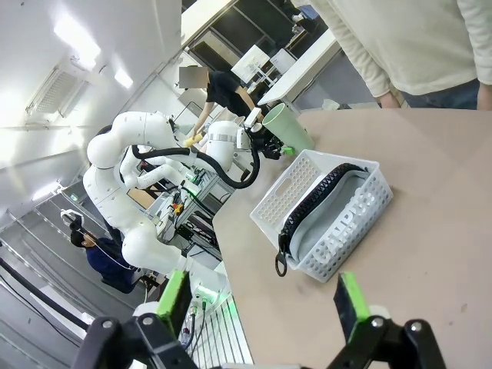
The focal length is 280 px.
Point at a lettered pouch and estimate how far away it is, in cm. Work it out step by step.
Position in the image: (326, 206)
Opposite edges: (275, 262), (353, 165)
Apparent size = sqrt((353 - 275)^2 + (262 - 165)^2) = 124 px
Real size: about 20.6 cm
Distance from the camera = focal length * real size / apparent size = 280 * 20.6 / 124 = 46.5 cm
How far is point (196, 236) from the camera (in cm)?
225.7
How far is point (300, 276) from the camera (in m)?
0.494
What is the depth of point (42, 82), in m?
1.965
